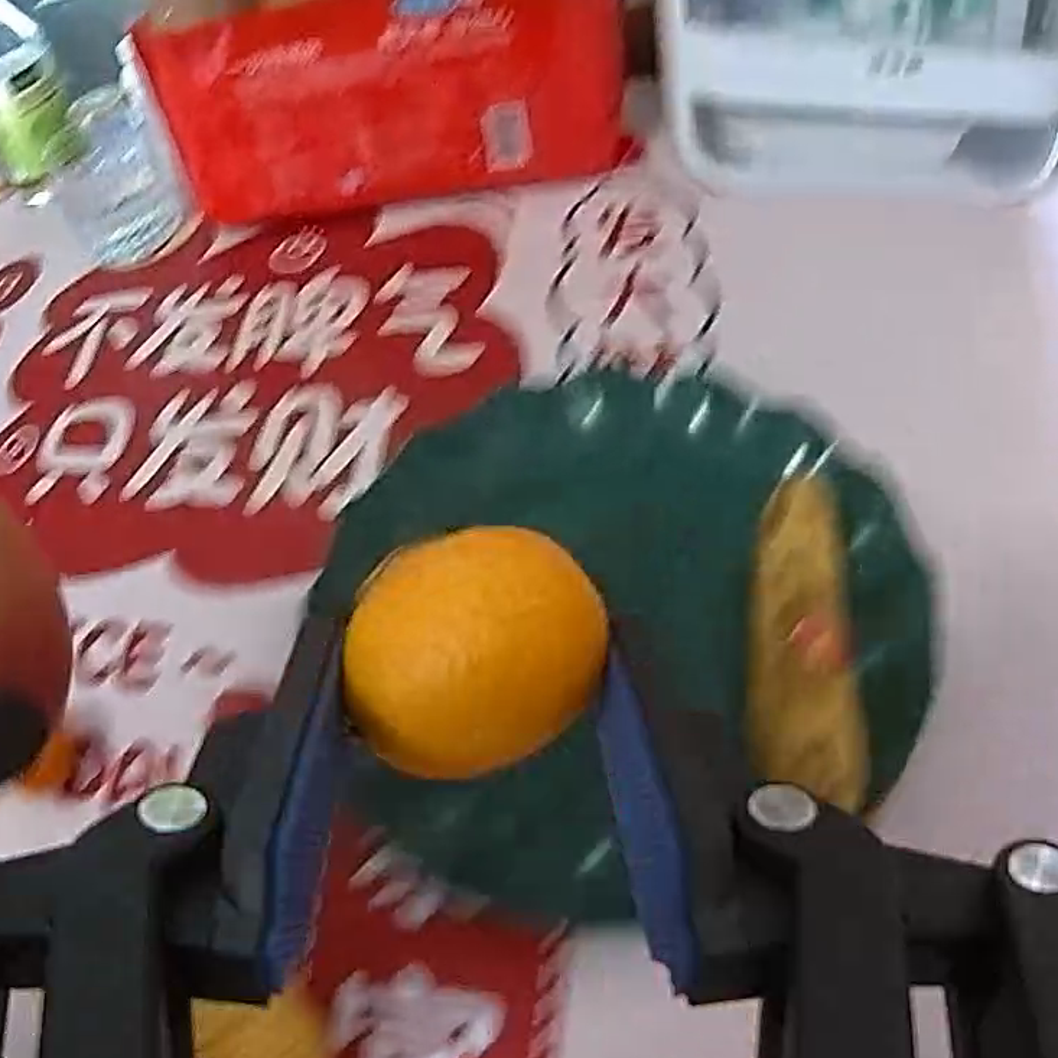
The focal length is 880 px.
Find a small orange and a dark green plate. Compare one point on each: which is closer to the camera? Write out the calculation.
Small orange: pixel (472, 651), depth ≈ 10.8 cm
Dark green plate: pixel (650, 482), depth ≈ 36.6 cm
Depths: 10.8 < 36.6
Closer to the camera: small orange
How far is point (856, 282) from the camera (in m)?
0.44
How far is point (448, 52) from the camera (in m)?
0.47
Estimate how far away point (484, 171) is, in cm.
52.8
